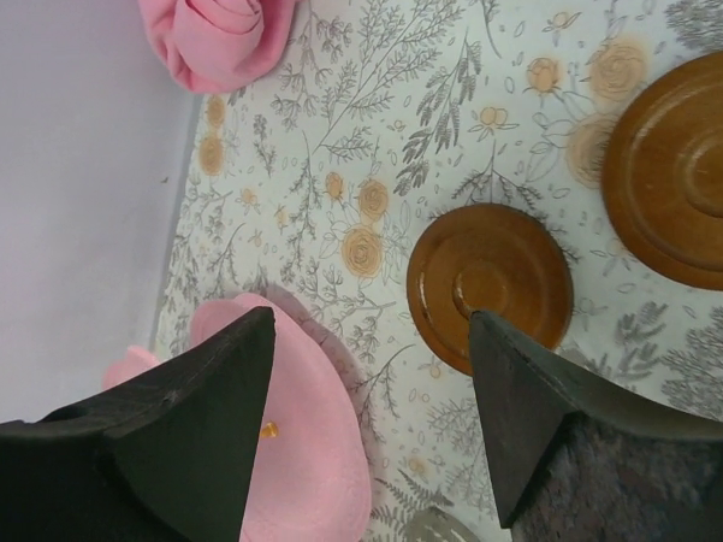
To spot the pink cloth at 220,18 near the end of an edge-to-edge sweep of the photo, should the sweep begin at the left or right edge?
Right.
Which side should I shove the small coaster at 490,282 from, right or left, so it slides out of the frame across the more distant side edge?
Right.
